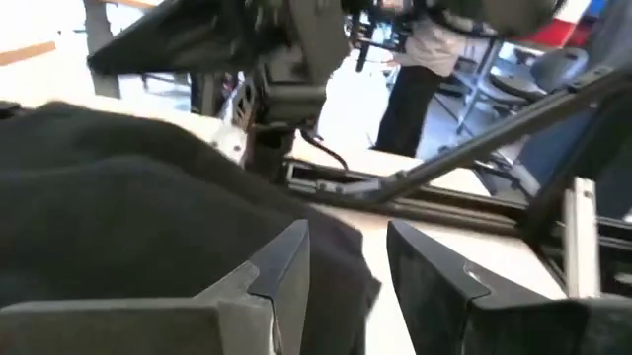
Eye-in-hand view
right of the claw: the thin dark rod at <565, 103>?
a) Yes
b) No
a
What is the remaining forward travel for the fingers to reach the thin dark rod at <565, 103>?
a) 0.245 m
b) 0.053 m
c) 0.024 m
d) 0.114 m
a
